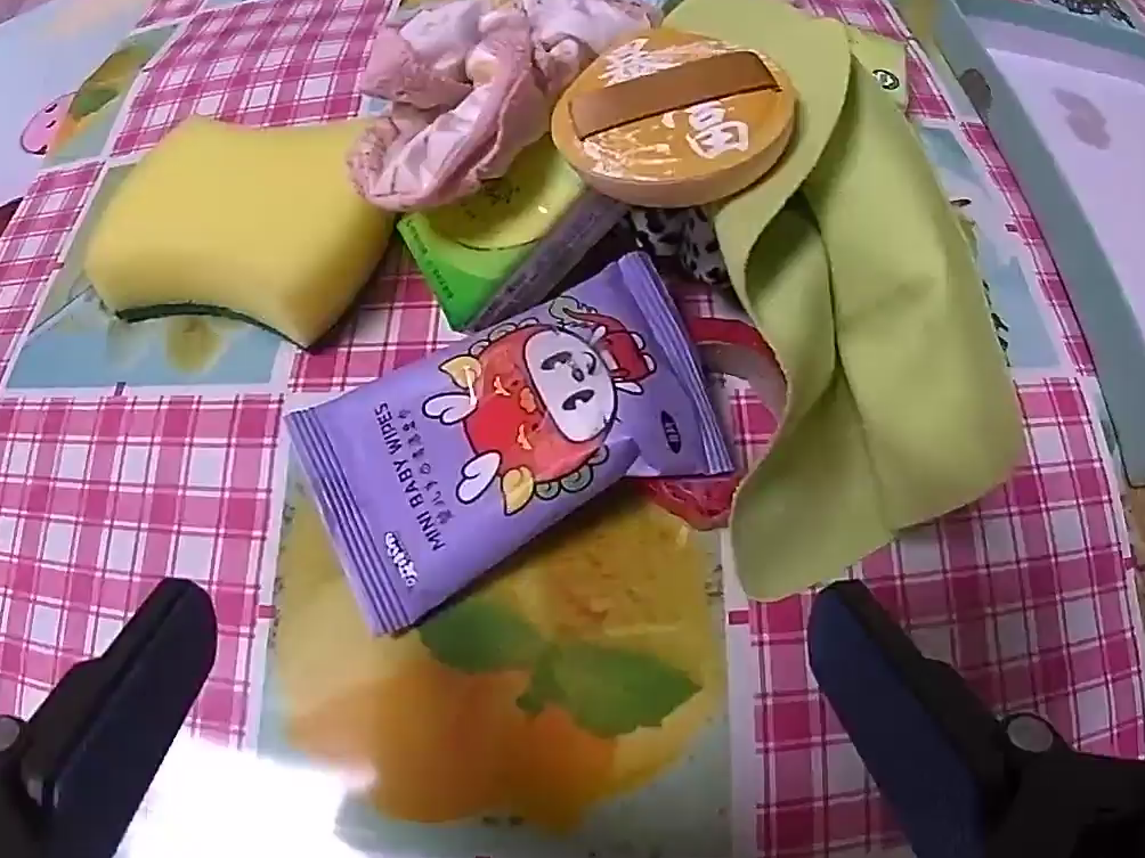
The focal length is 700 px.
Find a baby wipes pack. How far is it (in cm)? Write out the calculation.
Position in the image: (512, 447)
Edge pixels: (330, 531), (696, 355)
Size in pixels = sqrt((696 - 330)**2 + (531 - 355)**2) = 406 px
Real size ~ 10.0 cm
Depth = focal length * real size / size in pixels = 700 * 10.0 / 406 = 17.2 cm
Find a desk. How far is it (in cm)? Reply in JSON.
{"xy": [113, 515], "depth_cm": 18.4}
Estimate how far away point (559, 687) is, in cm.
15.2
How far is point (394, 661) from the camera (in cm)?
15.9
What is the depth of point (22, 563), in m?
0.18
